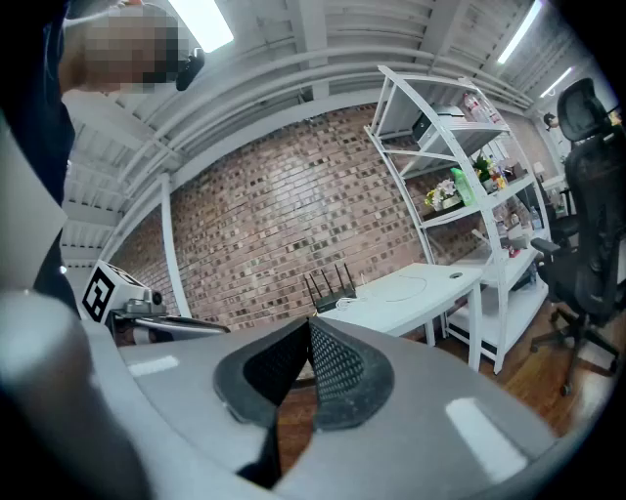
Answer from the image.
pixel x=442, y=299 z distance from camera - 427 mm.
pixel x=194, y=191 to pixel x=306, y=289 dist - 1486 mm.
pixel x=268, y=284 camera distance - 1110 mm.
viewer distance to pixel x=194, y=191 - 1247 mm.
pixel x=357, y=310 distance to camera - 666 mm.
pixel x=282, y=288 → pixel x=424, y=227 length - 1147 mm.
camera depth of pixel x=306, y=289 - 1076 mm.
